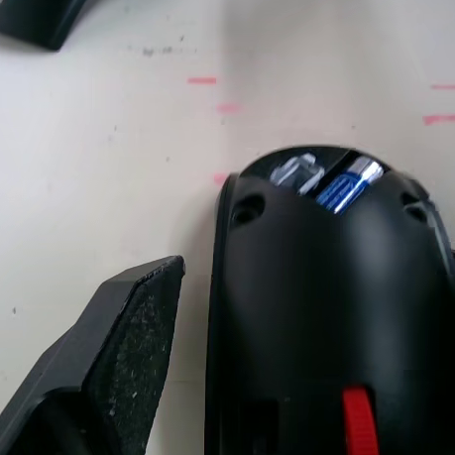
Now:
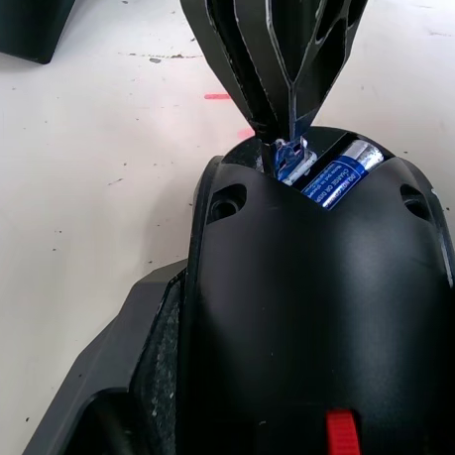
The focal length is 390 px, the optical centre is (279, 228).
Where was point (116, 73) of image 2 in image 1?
[115, 60]
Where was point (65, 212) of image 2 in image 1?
[63, 161]
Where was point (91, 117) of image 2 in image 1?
[91, 92]
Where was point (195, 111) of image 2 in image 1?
[179, 90]
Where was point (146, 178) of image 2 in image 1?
[133, 138]
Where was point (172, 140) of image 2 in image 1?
[158, 111]
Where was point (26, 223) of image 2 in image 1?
[29, 169]
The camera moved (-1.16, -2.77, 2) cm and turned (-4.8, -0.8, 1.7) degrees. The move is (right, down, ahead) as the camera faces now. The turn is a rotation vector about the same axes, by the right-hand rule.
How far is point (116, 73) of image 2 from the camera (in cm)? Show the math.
In image 1: (115, 60)
Lens distortion: small
Without the rotation = (115, 60) rotated by (4.8, 0.8, -1.7) degrees = (109, 26)
Parallax in y = 26 - 73 = -47 px
Pixels from centre = 26 - 228 = -202 px
Depth = (focal length * move down - pixels from centre * move ahead) / parallax = (390 * (-2.77) - (-202) * 2) / (-47) = (-1080.3 - (-404)) / (-47) = -676.3 / (-47) = 14.4 cm
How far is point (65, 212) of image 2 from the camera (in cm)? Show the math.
In image 1: (63, 161)
Lens distortion: small
Without the rotation = (63, 161) rotated by (4.8, 0.8, -1.7) degrees = (64, 134)
Parallax in y = 134 - 212 = -78 px
Pixels from centre = 134 - 228 = -94 px
Depth = (focal length * move down - pixels from centre * move ahead) / parallax = (390 * (-2.77) - (-94) * 2) / (-78) = (-1080.3 - (-188)) / (-78) = -892.3 / (-78) = 11.4 cm
